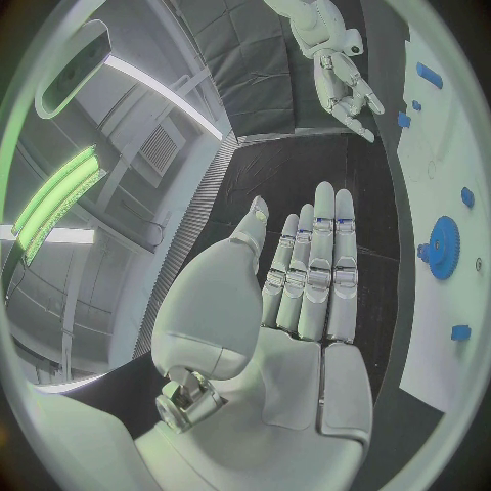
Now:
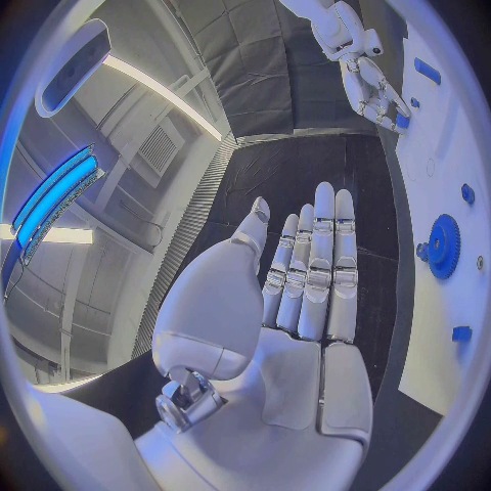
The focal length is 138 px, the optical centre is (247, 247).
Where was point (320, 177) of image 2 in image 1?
[321, 177]
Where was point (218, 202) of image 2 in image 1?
[219, 201]
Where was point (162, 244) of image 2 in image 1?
[163, 244]
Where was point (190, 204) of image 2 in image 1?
[191, 203]
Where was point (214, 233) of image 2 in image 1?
[215, 233]
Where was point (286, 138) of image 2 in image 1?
[288, 137]
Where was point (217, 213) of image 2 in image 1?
[218, 212]
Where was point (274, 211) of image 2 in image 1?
[274, 210]
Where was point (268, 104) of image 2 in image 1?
[269, 104]
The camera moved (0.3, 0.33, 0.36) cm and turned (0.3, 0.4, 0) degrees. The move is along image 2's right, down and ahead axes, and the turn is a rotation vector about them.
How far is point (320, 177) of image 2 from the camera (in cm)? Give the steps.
In image 1: (321, 177)
Lens distortion: too large to triangulate
Estimated depth ~ 81.9 cm
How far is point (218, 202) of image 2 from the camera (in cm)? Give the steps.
In image 1: (219, 201)
Lens distortion: too large to triangulate
Estimated depth ~ 119.1 cm
